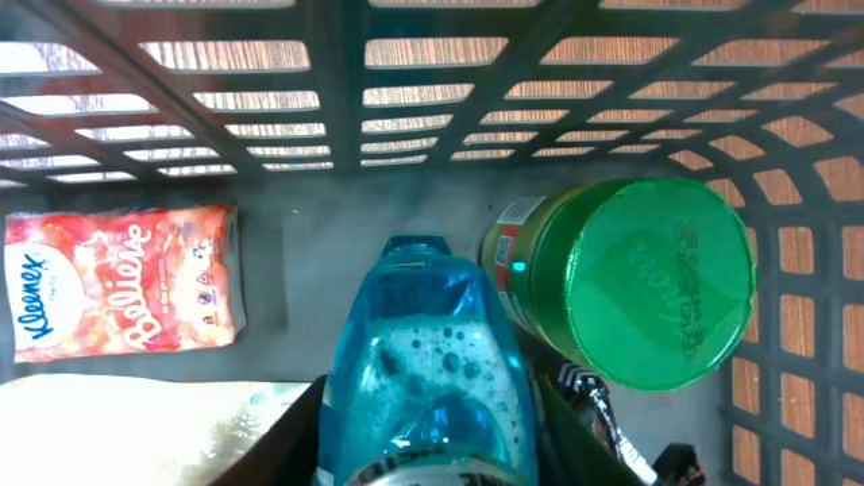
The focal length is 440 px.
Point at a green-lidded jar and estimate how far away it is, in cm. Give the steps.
Position in the image: (616, 258)
Edges: (615, 181), (621, 384)
Size in pixels = √((621 − 615)² + (384 − 181)²) = 203 px
Actual size ≈ 6.0 cm
Depth = focal length × actual size ÷ size in pixels = 440 × 6.0 ÷ 203 = 13.0 cm
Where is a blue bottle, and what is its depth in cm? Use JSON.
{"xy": [427, 382], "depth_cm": 7.3}
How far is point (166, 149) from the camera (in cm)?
13.0
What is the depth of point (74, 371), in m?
0.177
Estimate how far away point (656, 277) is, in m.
0.131
